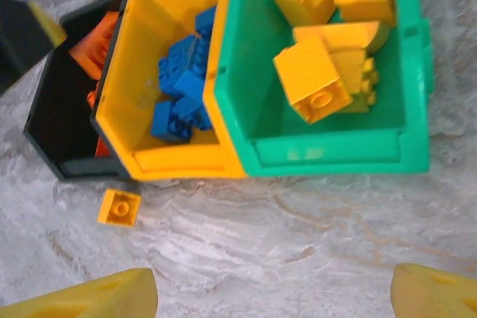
- How far should the end effector advance along its axis to be level with the green plastic bin located at (x=336, y=153)?
- I'd say 11.3 centimetres.
- How much left-right adjustment before the fingers are lined up with the green plastic bin located at (x=336, y=153)?
- 4.0 centimetres right, roughly.
